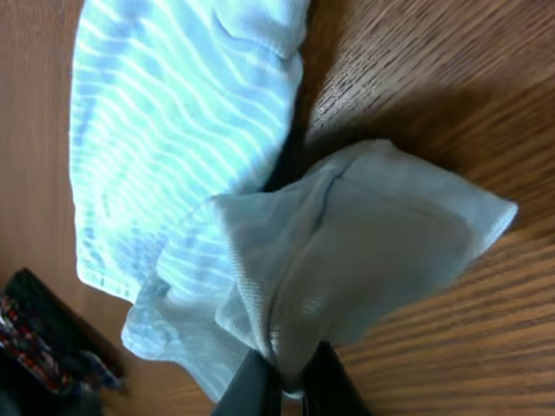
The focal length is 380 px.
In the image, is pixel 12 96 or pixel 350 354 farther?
pixel 12 96

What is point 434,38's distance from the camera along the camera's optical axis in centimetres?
8.5

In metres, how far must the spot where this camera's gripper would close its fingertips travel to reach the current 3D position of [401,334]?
0.07

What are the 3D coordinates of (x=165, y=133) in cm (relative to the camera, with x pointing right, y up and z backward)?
(-4.5, 3.0, -15.5)

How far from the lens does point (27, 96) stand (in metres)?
0.23

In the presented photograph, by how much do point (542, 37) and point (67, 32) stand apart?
17.9 centimetres

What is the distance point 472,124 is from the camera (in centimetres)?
9.0

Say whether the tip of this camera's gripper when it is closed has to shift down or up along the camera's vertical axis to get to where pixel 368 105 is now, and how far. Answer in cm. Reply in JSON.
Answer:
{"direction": "up", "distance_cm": 6.3}

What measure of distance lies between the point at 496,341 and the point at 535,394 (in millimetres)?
25

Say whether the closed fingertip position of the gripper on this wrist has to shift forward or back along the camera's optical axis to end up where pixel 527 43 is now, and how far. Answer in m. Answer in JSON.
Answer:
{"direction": "back", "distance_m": 0.020}

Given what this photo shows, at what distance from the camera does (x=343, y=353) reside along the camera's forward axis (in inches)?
7.03

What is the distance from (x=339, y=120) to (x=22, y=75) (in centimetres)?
19.6

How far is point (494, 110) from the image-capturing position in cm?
8.6

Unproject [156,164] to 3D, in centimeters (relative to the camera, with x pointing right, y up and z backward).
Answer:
(-5.4, 1.9, -17.1)

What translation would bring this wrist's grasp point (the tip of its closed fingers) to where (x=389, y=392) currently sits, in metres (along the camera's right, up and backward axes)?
(0.048, -0.053, -0.080)

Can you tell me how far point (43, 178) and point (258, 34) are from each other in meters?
0.25

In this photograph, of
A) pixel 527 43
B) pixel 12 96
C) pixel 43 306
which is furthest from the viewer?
pixel 43 306

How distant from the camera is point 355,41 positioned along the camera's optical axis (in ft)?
0.32

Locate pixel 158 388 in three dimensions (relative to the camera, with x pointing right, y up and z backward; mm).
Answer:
(-138, -212, -445)

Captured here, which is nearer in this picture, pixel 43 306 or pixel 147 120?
pixel 147 120

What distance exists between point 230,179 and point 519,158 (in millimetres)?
98

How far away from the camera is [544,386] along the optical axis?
0.393 ft

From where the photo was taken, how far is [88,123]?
7.26 inches

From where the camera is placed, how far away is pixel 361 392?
0.620ft

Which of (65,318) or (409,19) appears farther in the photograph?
(65,318)

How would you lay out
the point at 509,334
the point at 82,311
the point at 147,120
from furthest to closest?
the point at 82,311 → the point at 147,120 → the point at 509,334

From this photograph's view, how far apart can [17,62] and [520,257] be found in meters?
0.25
